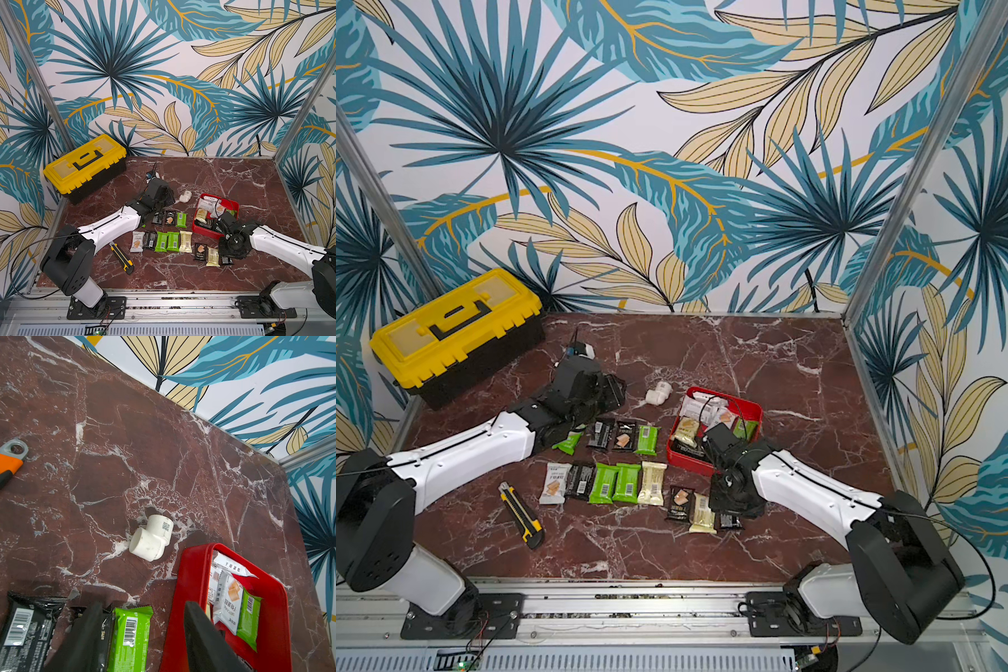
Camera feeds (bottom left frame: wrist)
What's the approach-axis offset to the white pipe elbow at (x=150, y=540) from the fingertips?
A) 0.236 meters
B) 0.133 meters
B)

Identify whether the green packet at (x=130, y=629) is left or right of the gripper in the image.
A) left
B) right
A)

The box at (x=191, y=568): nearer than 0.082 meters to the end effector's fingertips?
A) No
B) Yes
A)

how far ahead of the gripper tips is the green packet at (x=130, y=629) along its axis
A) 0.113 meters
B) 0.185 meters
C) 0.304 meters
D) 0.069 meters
D)

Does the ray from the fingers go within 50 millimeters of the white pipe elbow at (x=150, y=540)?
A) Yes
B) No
B)

